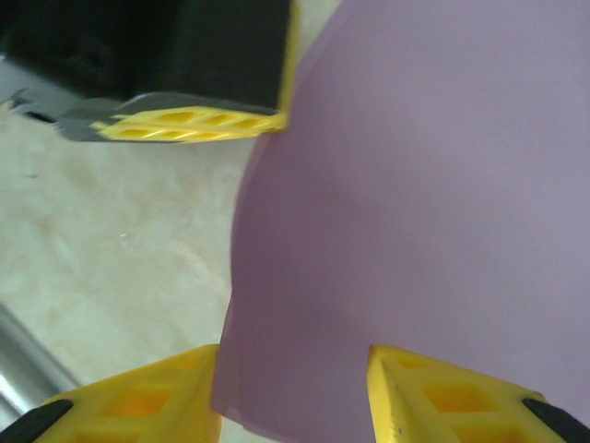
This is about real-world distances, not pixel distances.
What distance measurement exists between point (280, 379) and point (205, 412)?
119 mm

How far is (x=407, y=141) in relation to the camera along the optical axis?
0.547 feet

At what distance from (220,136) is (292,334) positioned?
0.354 ft

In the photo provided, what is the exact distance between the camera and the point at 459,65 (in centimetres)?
16.0

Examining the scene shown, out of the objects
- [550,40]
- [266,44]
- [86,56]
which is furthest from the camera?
[550,40]

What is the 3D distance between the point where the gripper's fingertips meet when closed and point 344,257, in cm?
8.8

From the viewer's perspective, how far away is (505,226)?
162mm

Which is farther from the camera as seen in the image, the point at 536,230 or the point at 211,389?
the point at 536,230

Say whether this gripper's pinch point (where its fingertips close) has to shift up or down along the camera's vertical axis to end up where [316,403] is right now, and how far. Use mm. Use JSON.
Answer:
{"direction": "down", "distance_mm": 55}

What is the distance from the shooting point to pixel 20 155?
0.683 ft

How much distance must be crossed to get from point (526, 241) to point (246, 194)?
13.2cm

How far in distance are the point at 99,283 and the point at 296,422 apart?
0.133 m

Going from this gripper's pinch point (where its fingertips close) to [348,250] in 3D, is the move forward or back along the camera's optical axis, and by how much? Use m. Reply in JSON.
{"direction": "forward", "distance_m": 0.082}

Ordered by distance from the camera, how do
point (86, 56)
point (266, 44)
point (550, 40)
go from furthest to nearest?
point (550, 40), point (266, 44), point (86, 56)

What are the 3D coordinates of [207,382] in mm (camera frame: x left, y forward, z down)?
(18, 75, 33)

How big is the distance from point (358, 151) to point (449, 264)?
0.067m

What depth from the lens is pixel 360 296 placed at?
176 mm

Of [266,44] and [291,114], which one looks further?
[291,114]

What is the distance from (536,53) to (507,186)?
0.188 ft

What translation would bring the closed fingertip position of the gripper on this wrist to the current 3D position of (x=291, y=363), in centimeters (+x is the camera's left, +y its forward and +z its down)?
(0.2, 9.0, 3.4)

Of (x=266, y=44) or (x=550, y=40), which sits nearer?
(x=266, y=44)

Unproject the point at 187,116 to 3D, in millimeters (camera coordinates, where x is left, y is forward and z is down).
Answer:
(24, 81, -24)

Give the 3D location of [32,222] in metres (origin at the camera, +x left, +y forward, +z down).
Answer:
(0.154, 0.210, -0.002)

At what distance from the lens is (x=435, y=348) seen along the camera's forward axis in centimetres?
17.2

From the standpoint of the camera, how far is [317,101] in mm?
173

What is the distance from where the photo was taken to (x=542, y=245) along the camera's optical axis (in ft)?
0.525

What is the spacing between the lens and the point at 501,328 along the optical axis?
166mm
